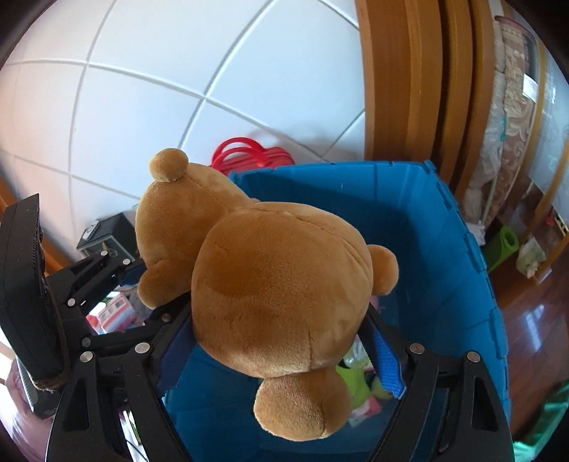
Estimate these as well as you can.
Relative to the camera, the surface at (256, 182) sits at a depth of 35.1 centimeters.
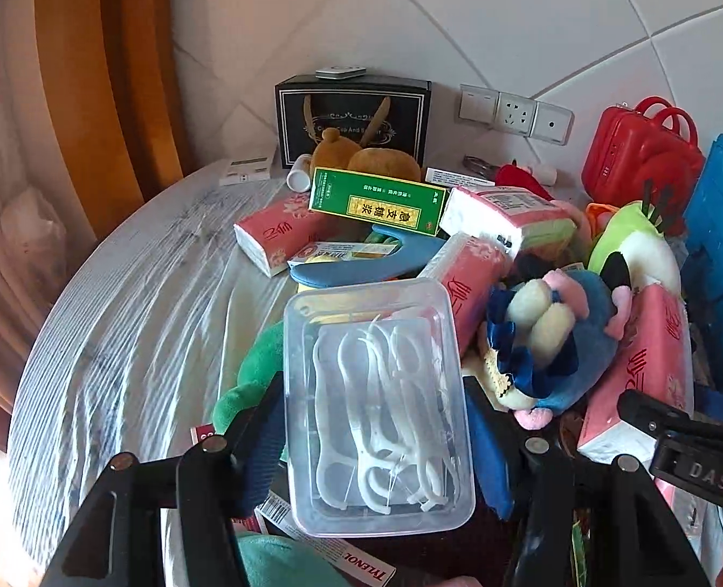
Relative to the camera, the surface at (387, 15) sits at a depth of 46.7 centimeters.
